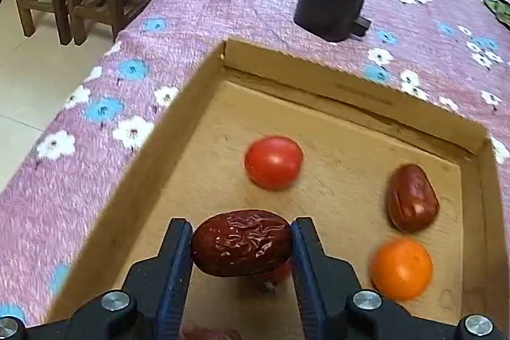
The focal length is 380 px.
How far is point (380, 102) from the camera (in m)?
0.243
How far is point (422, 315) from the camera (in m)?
0.176
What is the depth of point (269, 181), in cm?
20.5
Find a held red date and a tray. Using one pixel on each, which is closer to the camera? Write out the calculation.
Held red date: at (242, 242), depth ~ 11.1 cm
Tray: at (357, 92), depth ~ 24.5 cm
Compare the depths: 11.1 < 24.5
Closer: held red date
